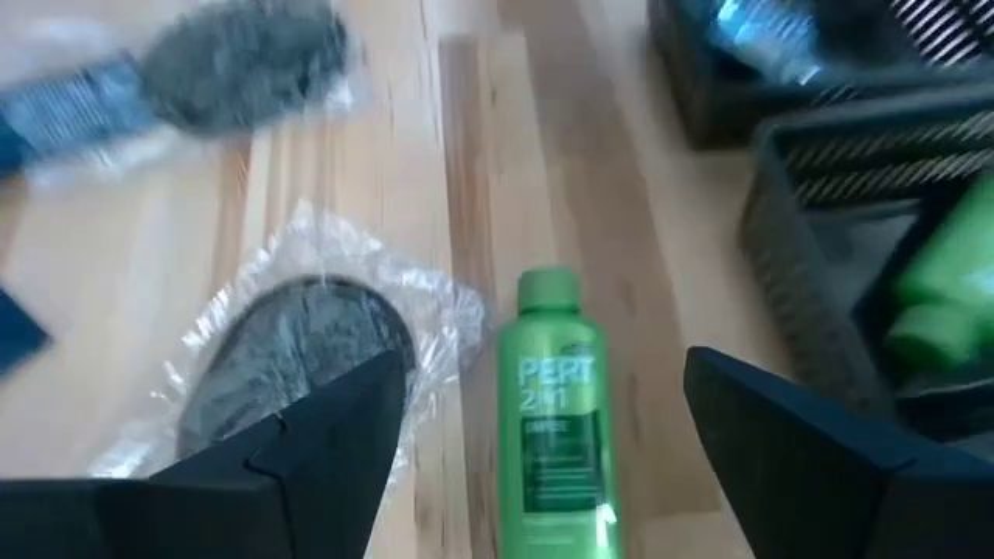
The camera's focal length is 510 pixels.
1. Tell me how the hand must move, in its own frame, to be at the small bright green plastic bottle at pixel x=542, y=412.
Right: 0.1cm / down: 4.1cm / forward: 4.2cm
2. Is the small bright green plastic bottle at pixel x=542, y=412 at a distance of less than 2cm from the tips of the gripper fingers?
No
